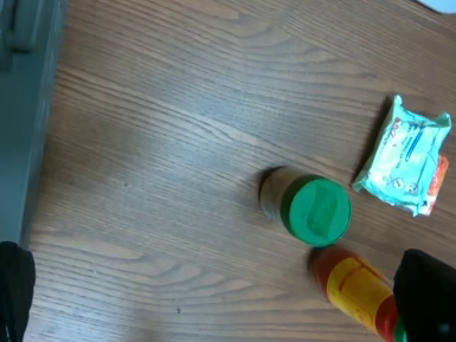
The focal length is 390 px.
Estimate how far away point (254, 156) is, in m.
0.440
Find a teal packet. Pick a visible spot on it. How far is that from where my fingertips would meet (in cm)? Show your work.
Where the fingertips would meet: pixel (207, 266), depth: about 9.5 cm
Teal packet: pixel (395, 176), depth: about 44.4 cm
Forward = object depth - fingertip depth = 44.4 - 9.5 = 34.9 cm
Right of the fingertips: about 21.4 cm
Down from the fingertips: about 2.1 cm
Total distance = sqrt(forward^2 + right^2 + down^2) = sqrt(34.9^2 + 21.4^2 + 2.1^2) = 41.0 cm
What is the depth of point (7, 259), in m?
0.089
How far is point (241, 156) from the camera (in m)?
0.436
